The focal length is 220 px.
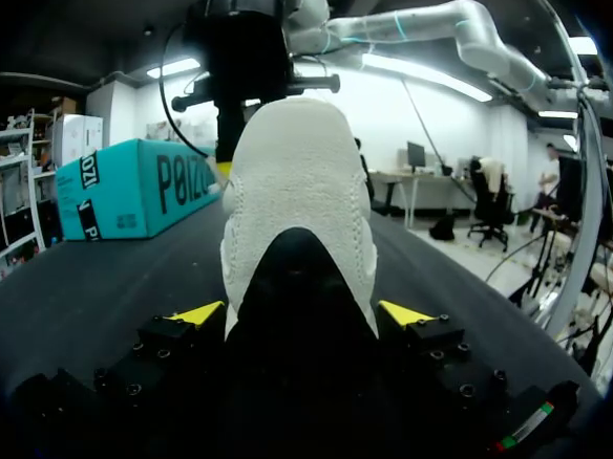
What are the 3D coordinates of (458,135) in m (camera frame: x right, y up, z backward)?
(2.827, 1.733, -3.142)

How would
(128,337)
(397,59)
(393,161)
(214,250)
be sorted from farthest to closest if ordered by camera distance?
1. (393,161)
2. (397,59)
3. (214,250)
4. (128,337)

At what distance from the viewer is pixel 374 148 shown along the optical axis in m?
3.134

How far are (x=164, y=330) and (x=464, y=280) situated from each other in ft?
0.752

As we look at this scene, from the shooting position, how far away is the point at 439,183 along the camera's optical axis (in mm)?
3302

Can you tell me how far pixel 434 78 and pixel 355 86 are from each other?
142.9 cm

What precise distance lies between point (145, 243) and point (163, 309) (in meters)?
0.190

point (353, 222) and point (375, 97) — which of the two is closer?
point (353, 222)

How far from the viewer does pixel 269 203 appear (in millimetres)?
74

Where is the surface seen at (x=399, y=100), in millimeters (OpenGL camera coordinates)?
(1519, 2097, -2928)

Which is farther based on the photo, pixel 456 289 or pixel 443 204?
pixel 443 204

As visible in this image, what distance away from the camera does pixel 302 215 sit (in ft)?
0.240

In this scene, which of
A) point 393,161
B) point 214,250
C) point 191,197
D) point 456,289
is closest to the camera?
point 456,289

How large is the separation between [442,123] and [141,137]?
520.7cm

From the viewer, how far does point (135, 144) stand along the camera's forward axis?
0.773 feet

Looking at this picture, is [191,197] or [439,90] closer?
[191,197]

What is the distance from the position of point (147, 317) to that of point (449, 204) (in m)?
4.348

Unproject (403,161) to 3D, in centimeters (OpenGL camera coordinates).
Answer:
(156.5, 108.4, -321.2)

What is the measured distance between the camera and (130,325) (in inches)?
4.30

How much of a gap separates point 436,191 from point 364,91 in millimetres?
2050

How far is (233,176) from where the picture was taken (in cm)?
7.8

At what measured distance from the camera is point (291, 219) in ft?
0.240

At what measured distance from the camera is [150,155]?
0.276m
